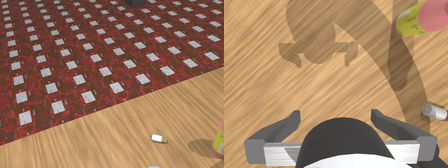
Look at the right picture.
The Euclidean distance from the gripper fingertips to the bottle at [424, 18] is 17.6 cm.
Relative to my fingers, the battery at [436, 113] is on my right.
Along the gripper's pointing direction, the battery at [436, 113] lies ahead of the fingertips by 12.1 cm.
